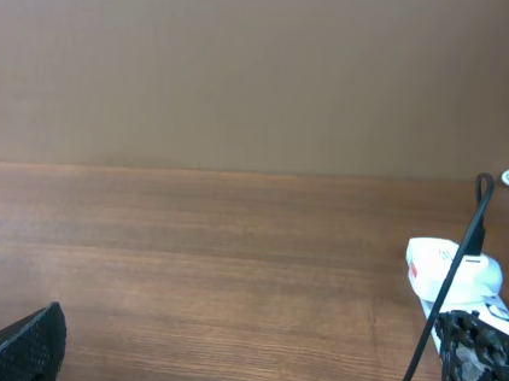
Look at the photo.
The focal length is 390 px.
left or right of the gripper, the socket at (455,274)?
(A) right (B) left
A
Quick check: fingertips to the socket at (455,274), along the approach axis, how far?
(A) 188 millimeters (B) 130 millimeters
A
